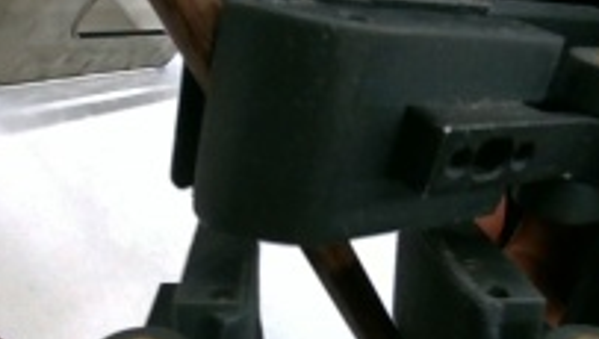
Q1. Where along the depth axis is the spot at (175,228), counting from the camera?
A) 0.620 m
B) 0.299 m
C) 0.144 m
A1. B)

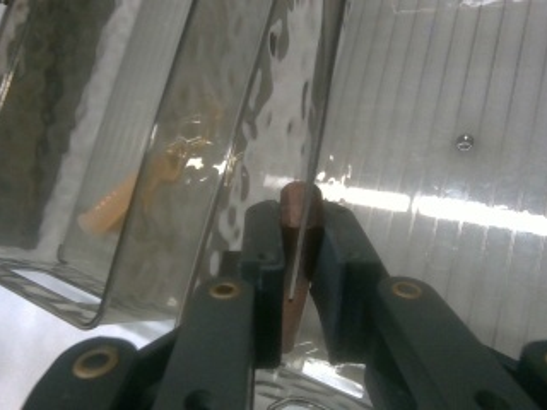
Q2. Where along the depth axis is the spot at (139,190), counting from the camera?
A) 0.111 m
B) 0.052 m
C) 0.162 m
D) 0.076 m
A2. C)

